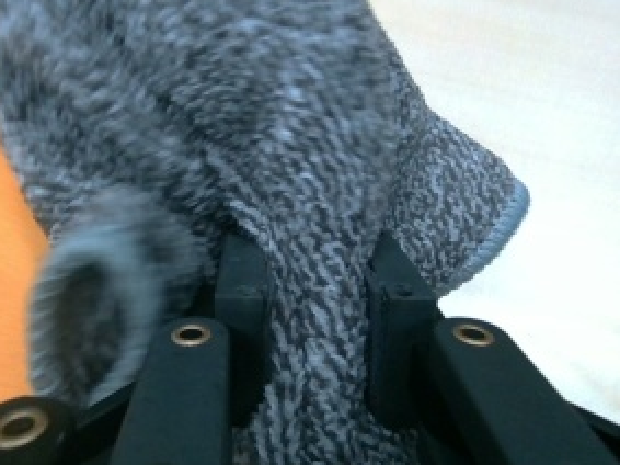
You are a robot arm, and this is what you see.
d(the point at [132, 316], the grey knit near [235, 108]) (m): 0.042
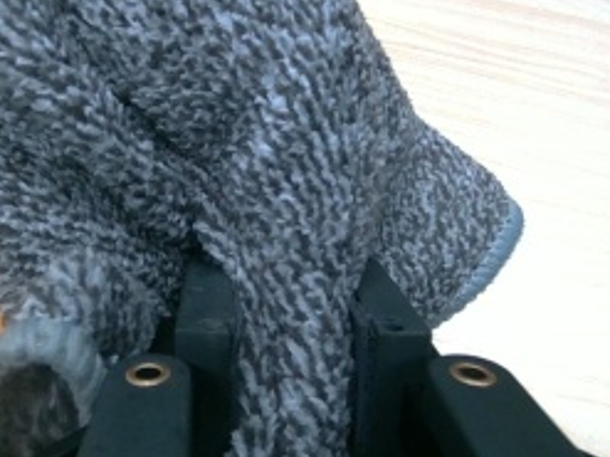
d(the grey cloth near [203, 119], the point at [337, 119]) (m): 0.021
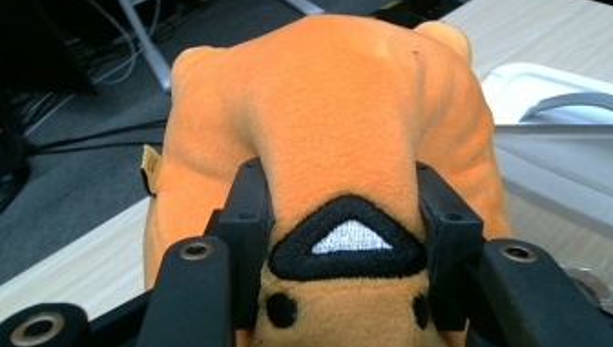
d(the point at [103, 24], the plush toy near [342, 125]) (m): 2.152
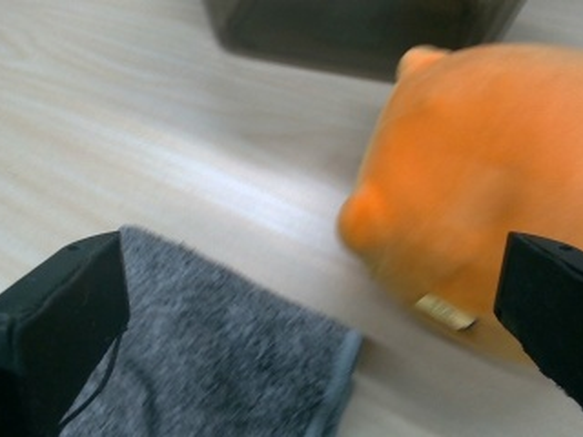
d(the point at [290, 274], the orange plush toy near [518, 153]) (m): 0.121
